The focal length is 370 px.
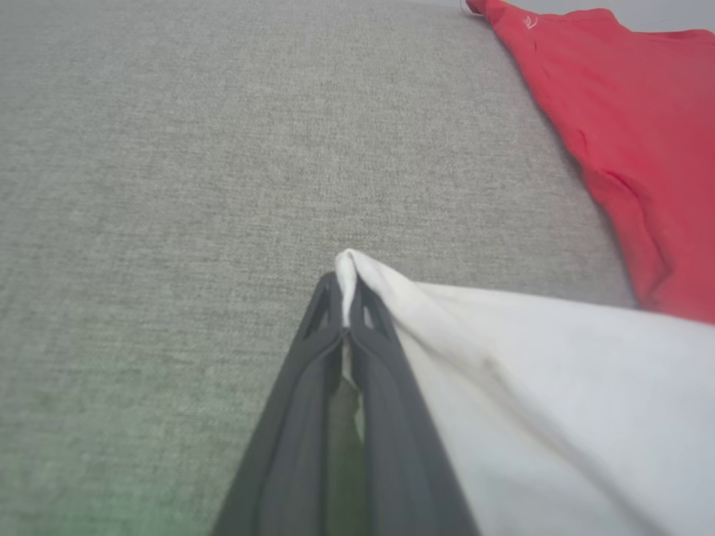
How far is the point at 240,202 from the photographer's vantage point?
0.12m

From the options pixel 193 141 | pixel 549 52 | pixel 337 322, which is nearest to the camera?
pixel 337 322

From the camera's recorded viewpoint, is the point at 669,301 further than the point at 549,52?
No

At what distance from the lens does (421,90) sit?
167 millimetres

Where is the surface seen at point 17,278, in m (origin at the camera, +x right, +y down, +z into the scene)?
(-0.096, 0.003, 0.100)

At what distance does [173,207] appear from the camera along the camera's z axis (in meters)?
0.12

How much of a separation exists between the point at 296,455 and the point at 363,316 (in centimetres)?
3.6

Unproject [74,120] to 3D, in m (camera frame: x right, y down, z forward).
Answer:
(-0.111, -0.058, 0.137)

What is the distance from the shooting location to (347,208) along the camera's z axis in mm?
122

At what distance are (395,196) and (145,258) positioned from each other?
0.08 meters

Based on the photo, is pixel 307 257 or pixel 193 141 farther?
pixel 193 141

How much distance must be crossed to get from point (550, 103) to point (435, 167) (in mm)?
76

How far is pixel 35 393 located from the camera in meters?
0.09

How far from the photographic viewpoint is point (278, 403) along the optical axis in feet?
0.21

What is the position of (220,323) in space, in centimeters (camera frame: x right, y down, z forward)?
(-3.7, 1.5, 9.8)

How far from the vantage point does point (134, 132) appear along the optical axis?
13.5 cm

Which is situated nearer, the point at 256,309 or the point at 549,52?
the point at 256,309

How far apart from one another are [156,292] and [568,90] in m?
0.21

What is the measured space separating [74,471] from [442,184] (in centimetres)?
13.2

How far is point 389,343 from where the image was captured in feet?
0.25

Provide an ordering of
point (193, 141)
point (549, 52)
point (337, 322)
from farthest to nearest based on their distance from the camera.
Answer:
1. point (549, 52)
2. point (193, 141)
3. point (337, 322)

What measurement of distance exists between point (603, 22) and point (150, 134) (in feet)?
0.98

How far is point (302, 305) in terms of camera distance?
0.10 metres
